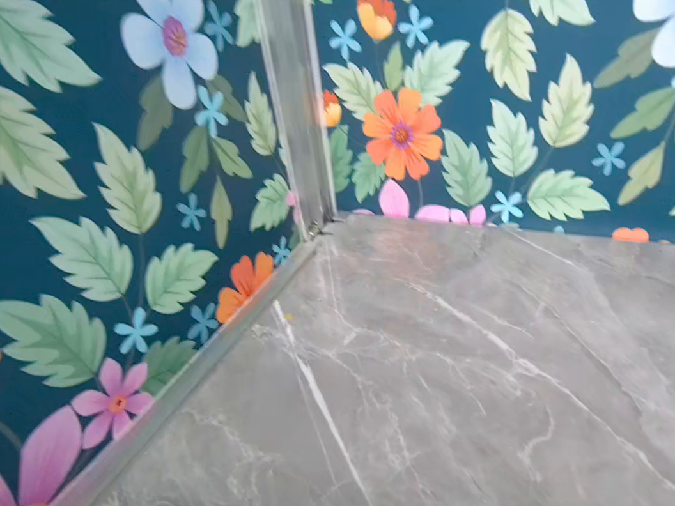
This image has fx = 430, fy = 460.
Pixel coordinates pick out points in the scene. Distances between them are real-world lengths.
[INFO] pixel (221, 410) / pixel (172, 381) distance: 5 in
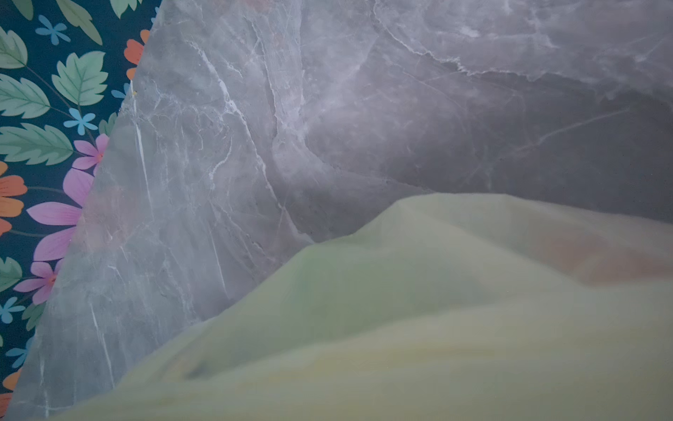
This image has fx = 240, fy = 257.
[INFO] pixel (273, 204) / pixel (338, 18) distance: 6 in
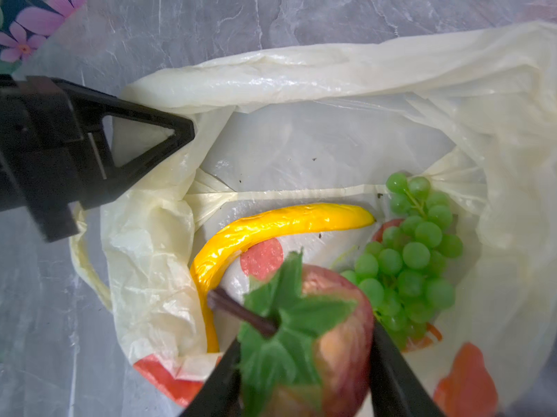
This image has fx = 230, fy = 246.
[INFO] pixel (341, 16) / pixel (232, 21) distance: 6 in
